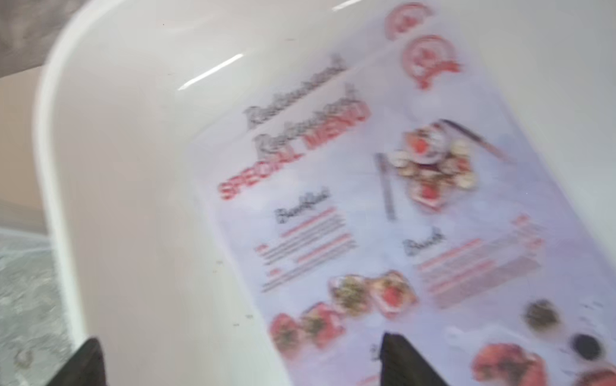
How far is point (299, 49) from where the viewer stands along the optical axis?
19.6 centimetres

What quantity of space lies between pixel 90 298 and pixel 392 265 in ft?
0.436

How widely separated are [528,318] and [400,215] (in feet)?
0.206

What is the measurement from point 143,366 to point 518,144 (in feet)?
0.601

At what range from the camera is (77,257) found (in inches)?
5.94

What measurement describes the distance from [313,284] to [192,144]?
0.091 meters

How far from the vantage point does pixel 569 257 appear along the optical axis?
0.189 metres

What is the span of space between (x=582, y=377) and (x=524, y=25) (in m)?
0.137

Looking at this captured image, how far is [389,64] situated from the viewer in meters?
0.192

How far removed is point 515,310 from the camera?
194 mm

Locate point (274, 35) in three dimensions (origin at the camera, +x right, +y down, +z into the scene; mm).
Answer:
(-17, -74, 191)

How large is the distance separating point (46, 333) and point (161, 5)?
0.698 ft

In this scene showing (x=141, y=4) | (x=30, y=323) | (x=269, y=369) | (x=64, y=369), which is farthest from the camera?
(x=30, y=323)

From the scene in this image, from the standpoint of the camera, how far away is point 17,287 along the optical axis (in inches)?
9.79

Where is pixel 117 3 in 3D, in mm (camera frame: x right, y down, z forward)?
(-74, -68, 137)

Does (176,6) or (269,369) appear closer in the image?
(176,6)

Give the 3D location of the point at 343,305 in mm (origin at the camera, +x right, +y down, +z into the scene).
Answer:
(15, 48, 204)

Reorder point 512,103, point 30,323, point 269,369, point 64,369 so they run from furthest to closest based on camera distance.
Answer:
point 30,323 → point 269,369 → point 512,103 → point 64,369

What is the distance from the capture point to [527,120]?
186 mm

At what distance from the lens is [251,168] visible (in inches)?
8.03

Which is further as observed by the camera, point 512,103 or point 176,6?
point 512,103

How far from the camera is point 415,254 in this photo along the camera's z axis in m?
0.199

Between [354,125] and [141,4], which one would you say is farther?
[354,125]
